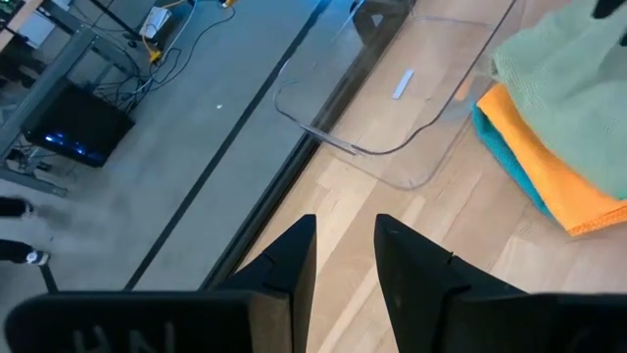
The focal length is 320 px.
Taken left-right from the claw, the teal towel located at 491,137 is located 16 centimeters to the right.
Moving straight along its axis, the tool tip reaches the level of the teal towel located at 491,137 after 21 centimeters.
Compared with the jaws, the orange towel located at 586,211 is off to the right.
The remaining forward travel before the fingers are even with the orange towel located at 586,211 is 12 centimeters.
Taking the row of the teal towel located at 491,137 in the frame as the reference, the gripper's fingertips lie below it.
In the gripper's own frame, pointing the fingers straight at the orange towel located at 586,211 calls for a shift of 20 centimeters to the right and 5 centimeters down.
